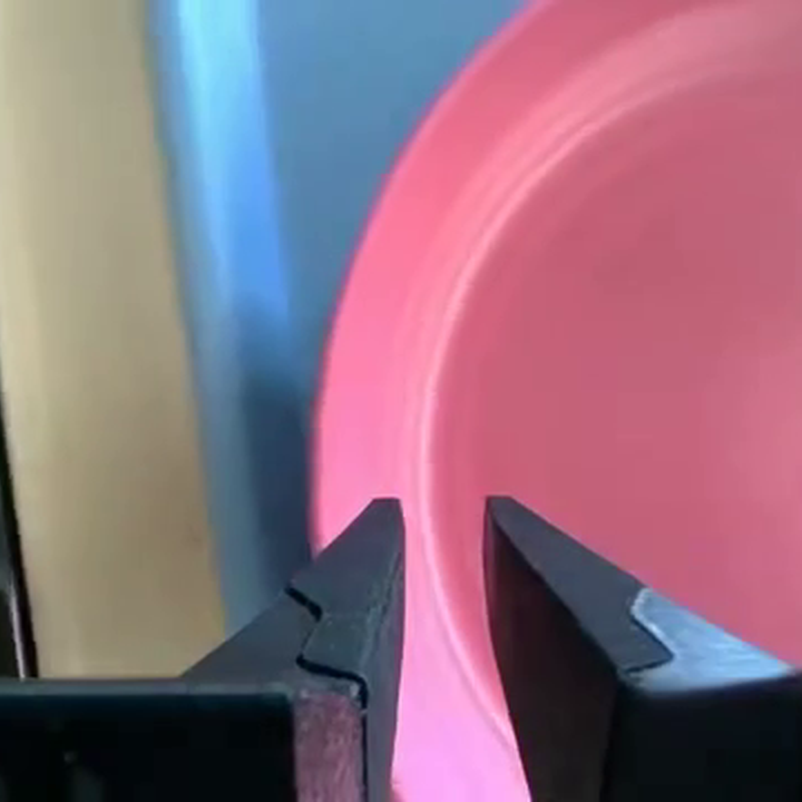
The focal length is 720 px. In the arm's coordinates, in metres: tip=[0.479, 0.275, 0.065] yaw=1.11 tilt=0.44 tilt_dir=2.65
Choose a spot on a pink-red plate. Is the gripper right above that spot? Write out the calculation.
Pink-red plate: pixel (707, 330)
Where the gripper would land: (425, 503)
Gap right in the image ≈ 0.069 m
Gap up in the image ≈ 0.041 m
Image right, in the arm's axes = (cos(yaw), sin(yaw)) = (cos(1.11), sin(1.11)) = (0.445, 0.896)
Image up, in the arm's axes = (-sin(yaw), cos(yaw)) = (-0.896, 0.445)
Move = gap right × image right + gap up × image up = 0.069 × (0.445, 0.896) + 0.041 × (-0.896, 0.445) = (-0.006, 0.080) m
Target = tip + move = (0.479, 0.275) + (-0.006, 0.080) = (0.473, 0.355) m
Distance to move = √((-0.006)² + 0.080²) = 0.080 m
Lined up (within 0.02 m)? 0.080 ≥ 0.02, so no
